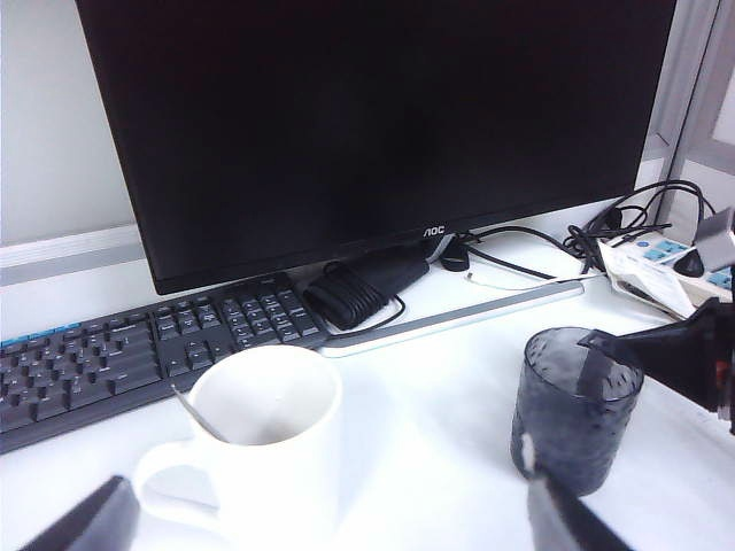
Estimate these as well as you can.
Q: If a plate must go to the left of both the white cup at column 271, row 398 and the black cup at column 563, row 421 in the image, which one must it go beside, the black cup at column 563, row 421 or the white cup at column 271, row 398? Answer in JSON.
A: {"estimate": "the white cup"}
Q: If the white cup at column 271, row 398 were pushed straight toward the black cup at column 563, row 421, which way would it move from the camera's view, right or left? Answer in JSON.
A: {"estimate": "right"}
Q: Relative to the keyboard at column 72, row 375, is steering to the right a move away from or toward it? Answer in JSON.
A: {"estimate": "away from"}
